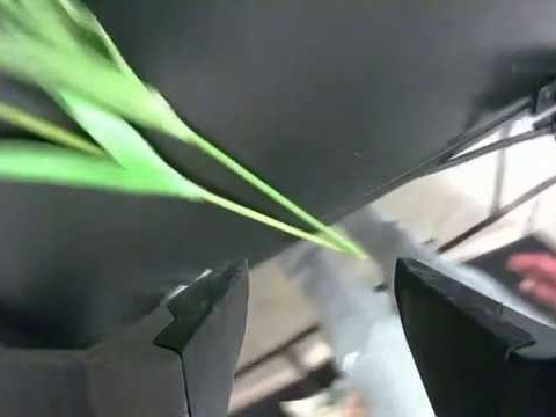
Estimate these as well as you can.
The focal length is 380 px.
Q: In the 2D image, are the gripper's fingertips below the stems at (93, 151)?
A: yes
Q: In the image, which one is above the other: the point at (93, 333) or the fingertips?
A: the fingertips
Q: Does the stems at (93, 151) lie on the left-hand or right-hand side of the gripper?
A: left
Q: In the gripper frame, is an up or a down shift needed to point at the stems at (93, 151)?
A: up
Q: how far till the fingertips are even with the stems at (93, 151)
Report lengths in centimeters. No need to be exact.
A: 8 cm
